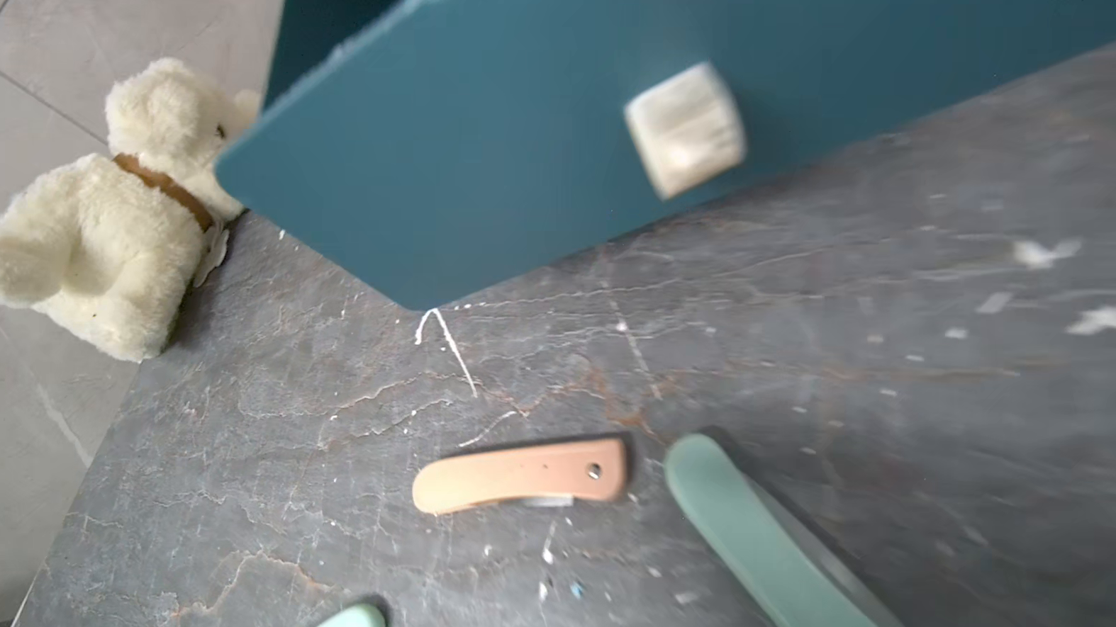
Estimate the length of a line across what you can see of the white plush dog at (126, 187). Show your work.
True span ≈ 21.7 cm
Endpoints: (52, 318), (193, 71)
Span in pixels = √((193 − 52)² + (318 − 71)²) = 284 px
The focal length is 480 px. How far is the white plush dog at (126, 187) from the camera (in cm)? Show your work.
Distance from the camera = focal length × true span ÷ span in pixels = 480 × 21.7 ÷ 284 = 36.7 cm
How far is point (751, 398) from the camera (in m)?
0.170
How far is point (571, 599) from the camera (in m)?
0.179
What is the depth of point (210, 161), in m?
0.390
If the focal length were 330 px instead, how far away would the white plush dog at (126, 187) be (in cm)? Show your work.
Distance from the camera = focal length × true span ÷ span in pixels = 330 × 21.7 ÷ 284 = 25.2 cm
